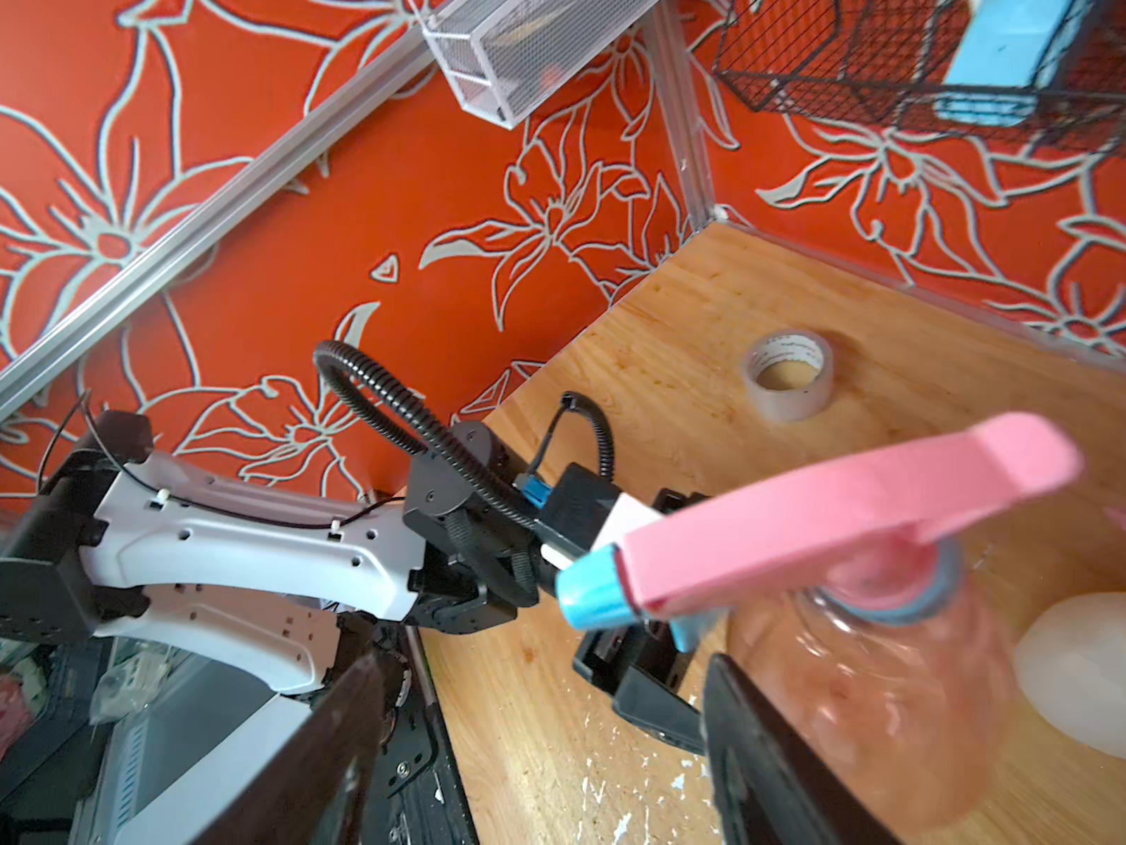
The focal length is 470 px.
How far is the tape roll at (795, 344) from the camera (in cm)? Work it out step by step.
Real size ≈ 10.2 cm
Edges: (778, 333), (804, 418)
Apparent size = √((804 − 778)² + (418 − 333)²) = 89 px
Distance = focal length × real size / apparent size = 470 × 10.2 / 89 = 53.9 cm
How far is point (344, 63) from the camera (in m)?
0.519
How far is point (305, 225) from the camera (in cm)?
57.9
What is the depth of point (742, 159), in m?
0.693
